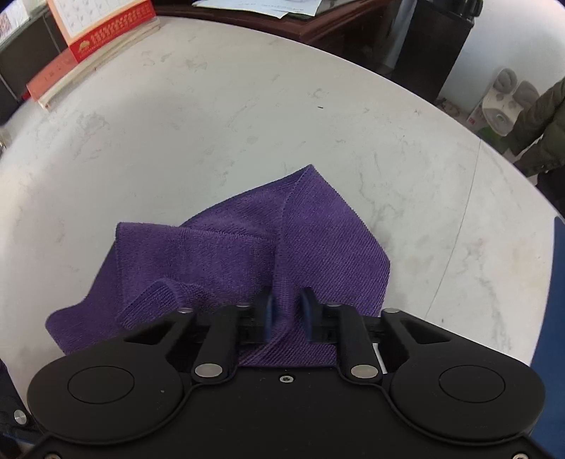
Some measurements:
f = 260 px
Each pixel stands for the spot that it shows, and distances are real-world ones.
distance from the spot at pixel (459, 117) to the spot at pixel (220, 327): 1892 mm
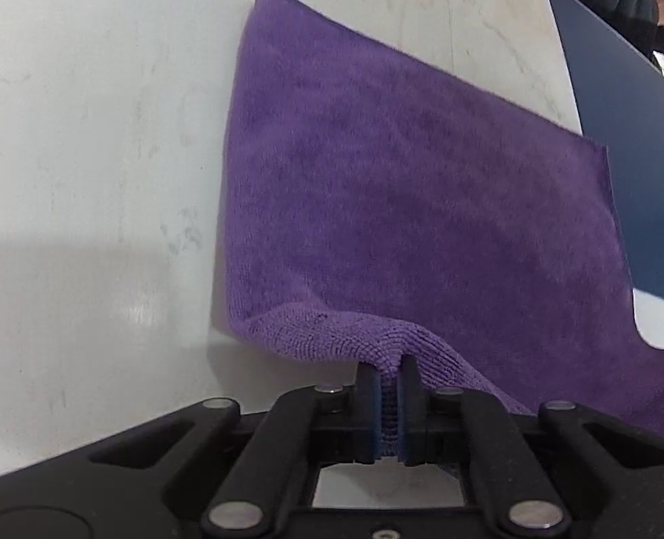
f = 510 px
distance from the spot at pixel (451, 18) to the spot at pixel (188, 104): 250 mm
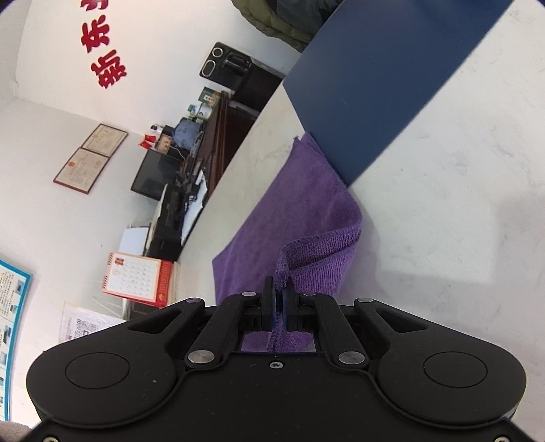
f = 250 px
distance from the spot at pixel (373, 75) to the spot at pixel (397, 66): 36 mm
